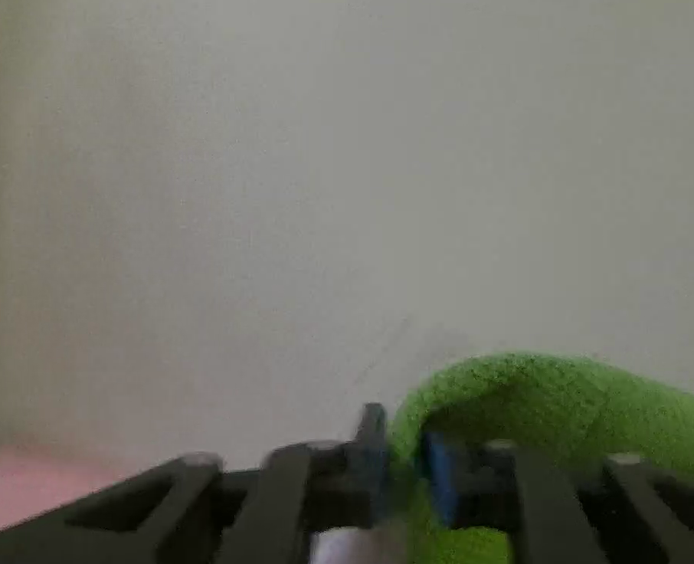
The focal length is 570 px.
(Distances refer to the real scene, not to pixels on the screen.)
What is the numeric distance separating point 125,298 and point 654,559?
46.4cm

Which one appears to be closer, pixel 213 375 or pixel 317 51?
pixel 317 51

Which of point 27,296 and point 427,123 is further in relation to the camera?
point 27,296

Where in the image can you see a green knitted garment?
[625, 425]

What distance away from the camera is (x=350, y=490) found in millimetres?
92

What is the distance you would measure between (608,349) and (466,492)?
0.412 meters

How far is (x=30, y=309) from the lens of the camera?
1.545 ft

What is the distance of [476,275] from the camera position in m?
0.442

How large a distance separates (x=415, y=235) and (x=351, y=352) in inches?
4.27

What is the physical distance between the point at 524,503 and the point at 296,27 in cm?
40.3

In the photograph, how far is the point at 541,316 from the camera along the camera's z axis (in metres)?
0.447

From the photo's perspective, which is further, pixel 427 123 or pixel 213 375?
pixel 213 375

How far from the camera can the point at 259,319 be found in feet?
1.518

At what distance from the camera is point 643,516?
7.0 centimetres

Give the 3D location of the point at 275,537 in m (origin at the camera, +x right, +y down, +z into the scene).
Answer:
(-0.010, 0.034, 0.072)

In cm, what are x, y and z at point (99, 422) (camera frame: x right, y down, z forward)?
(-23.8, 13.2, 49.8)

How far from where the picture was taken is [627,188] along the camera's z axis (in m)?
0.414

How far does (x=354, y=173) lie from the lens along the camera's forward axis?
0.429 meters
